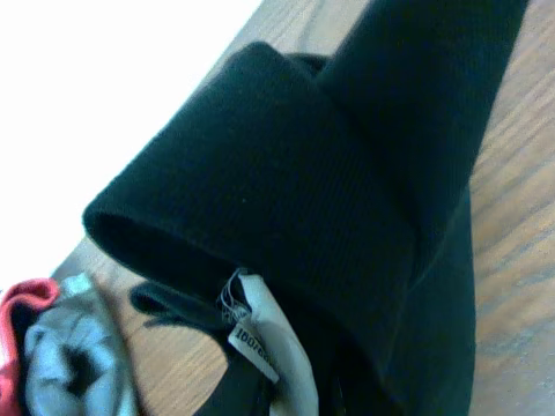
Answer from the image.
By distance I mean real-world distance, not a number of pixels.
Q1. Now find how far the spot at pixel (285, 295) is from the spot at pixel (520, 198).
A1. 6.9 in.

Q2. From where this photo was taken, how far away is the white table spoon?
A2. I can't see the white table spoon here.

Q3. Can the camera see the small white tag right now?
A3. Yes.

